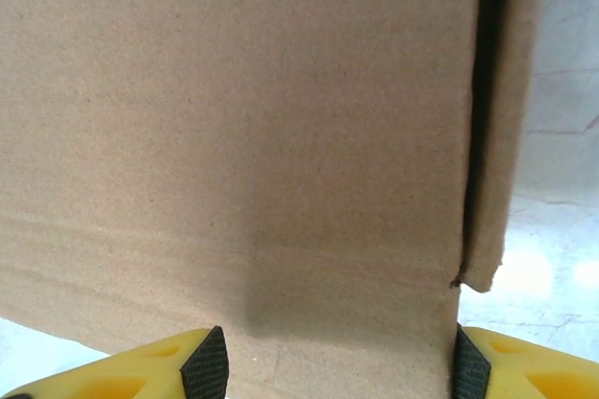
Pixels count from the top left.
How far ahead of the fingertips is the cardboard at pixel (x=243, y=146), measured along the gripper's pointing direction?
approx. 18 millimetres

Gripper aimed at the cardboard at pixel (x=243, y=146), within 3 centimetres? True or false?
false

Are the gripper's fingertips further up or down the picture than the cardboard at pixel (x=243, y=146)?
down

